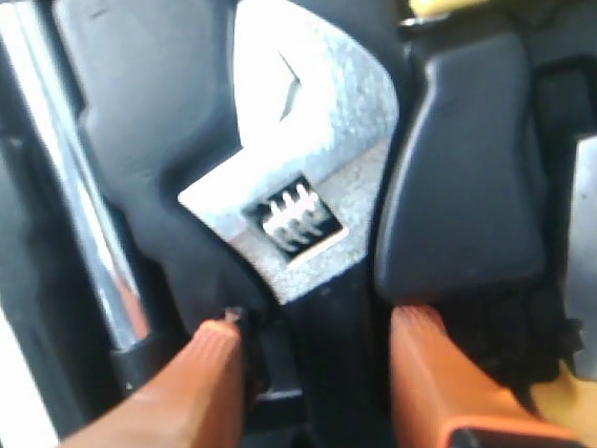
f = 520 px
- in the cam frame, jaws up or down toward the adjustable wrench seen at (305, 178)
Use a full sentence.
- In the gripper's camera frame, the direction toward the adjustable wrench seen at (305, 178) is up.
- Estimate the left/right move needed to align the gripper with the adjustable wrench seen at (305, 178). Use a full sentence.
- The left/right gap between the gripper fingers and the adjustable wrench seen at (305, 178) measures 0.3 centimetres left.
